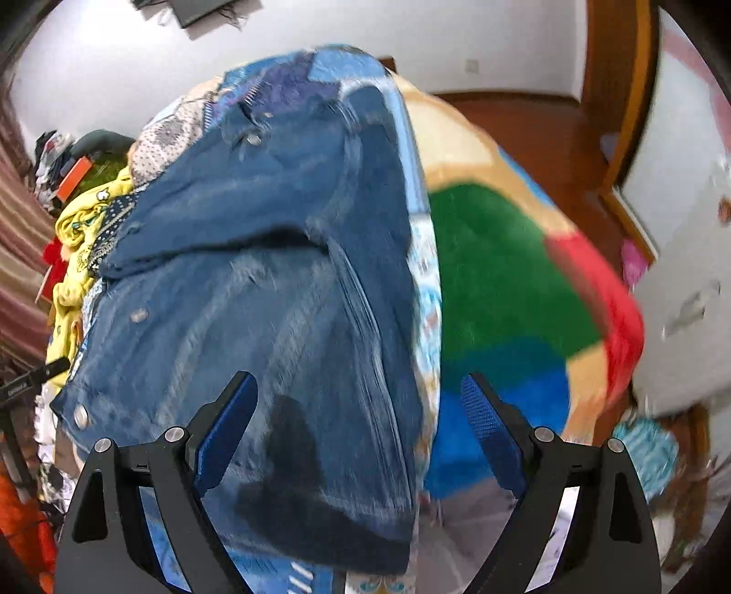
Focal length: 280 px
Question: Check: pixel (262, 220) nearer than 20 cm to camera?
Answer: no

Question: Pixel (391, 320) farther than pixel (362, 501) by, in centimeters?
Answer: 4.1 cm

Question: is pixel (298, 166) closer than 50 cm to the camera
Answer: yes

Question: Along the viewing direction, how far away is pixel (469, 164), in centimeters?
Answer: 22.5 cm

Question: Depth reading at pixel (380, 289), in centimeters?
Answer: 15.1 cm

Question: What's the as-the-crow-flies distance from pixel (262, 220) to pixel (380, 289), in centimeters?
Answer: 14.5 cm

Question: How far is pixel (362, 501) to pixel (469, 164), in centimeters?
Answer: 26.8 cm

